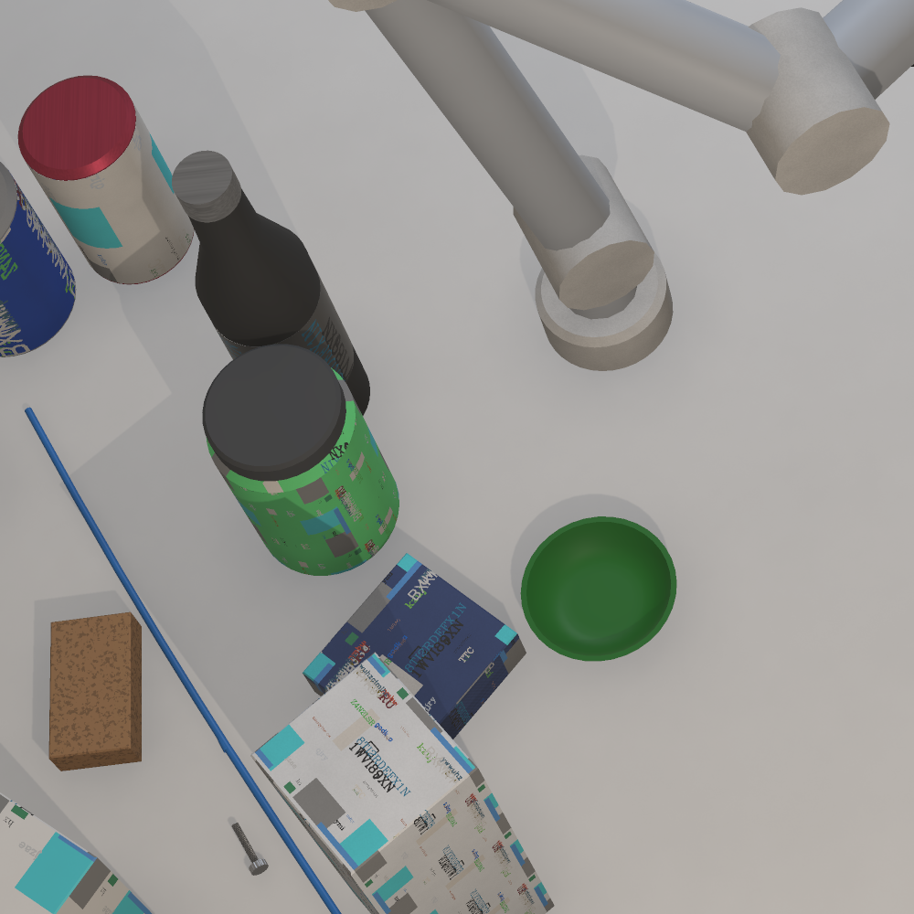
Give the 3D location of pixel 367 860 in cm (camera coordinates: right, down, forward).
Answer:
(-3.8, 17.4, 123.4)

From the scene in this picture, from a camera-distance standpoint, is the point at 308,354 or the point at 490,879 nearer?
the point at 490,879

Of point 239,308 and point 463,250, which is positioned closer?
point 239,308

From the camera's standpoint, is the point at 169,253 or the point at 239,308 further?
the point at 169,253

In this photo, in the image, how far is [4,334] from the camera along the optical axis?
1.598 m

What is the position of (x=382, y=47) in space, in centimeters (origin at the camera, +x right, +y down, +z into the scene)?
(-4.3, -23.8, 166.8)

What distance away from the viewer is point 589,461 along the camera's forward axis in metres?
1.523

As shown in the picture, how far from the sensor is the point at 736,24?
121.5cm

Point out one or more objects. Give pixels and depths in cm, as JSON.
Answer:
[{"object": "can", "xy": [105, 178], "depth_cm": 153.1}, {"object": "jar", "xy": [300, 459], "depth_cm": 141.1}]

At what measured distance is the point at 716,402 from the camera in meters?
1.524

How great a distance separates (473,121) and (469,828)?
32.5 cm

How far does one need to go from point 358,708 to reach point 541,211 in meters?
0.288

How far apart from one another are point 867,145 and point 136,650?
0.510m

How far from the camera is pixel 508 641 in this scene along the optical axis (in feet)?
4.776

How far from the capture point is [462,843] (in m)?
1.288

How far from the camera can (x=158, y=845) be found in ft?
4.839

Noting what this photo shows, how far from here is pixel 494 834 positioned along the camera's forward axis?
130.6cm

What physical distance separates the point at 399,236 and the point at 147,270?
0.471ft
